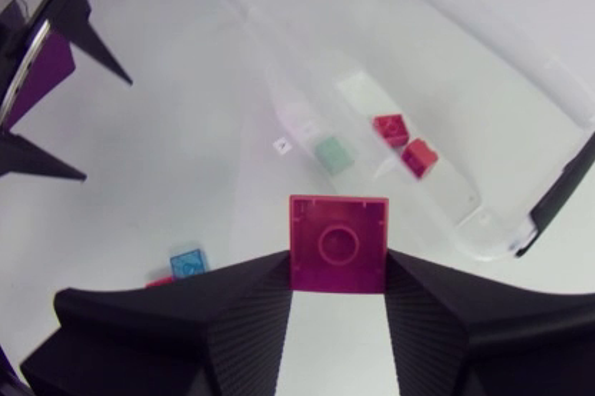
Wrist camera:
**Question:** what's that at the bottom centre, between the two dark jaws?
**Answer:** it's a small reddish-pink toy brick with a round ring on its face.

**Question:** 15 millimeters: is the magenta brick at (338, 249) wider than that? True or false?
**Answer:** true

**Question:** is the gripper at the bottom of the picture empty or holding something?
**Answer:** it's holding something between its jaws.

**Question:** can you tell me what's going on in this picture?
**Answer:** a dark gripper is holding a small brick above a pale surface, with a few more little bricks and a clear plastic container around, and another dark pointed gripper at the upper left.

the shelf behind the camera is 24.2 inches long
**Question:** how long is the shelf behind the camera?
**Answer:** it's 24.2 inches long.

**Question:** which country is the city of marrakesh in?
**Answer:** marrakesh is in morocco.

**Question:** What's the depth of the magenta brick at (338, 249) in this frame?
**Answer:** approx. 101 millimeters

